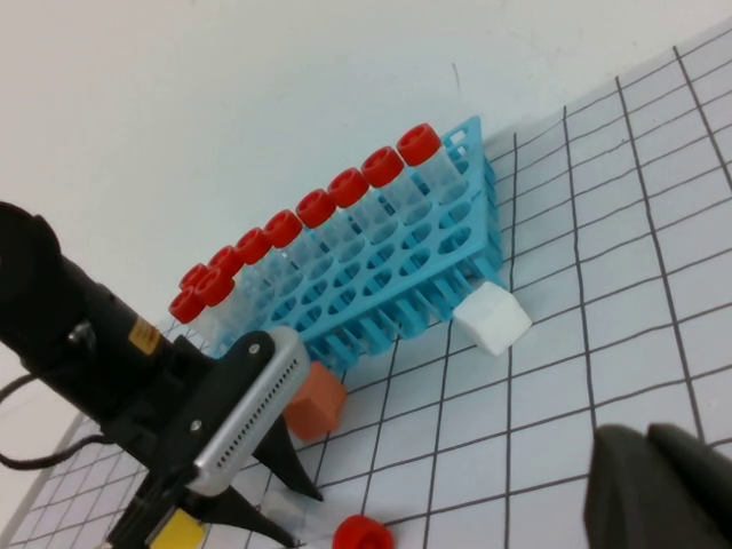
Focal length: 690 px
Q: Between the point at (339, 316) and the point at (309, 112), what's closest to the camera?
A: point at (339, 316)
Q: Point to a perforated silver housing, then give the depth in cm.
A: (246, 418), 31.4 cm
